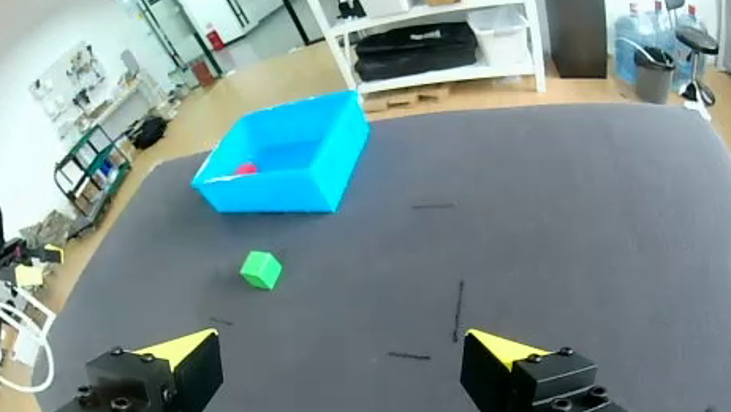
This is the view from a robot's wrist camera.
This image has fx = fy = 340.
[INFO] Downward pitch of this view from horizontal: 43°
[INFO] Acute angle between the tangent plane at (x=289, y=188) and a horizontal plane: 87°
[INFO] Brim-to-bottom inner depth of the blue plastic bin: 2.8 inches
